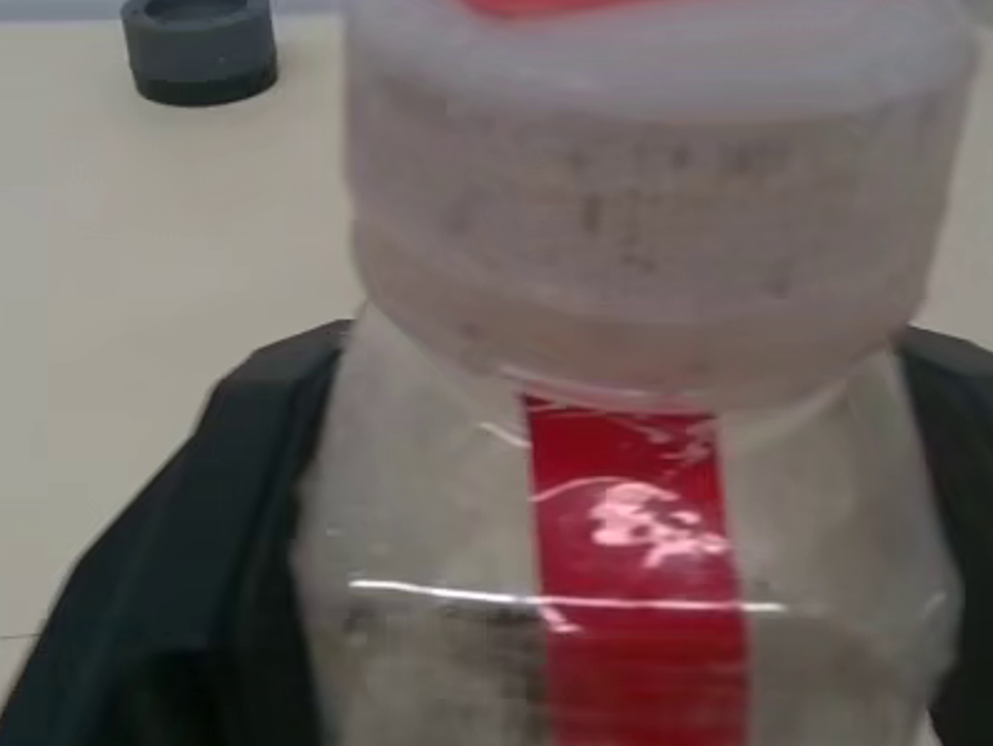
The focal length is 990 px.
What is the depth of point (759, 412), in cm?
6.8
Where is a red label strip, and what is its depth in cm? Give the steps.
Position in the image: (637, 610)
Edges: (547, 632), (741, 616)
Span in the image = √((741 - 547)² + (632 - 616)²) = 195 px
Real span ≈ 1.2 cm
Depth = focal length × real span / span in the image = 990 × 1.2 / 195 = 6.1 cm
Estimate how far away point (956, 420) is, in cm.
7.3
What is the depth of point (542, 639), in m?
0.061
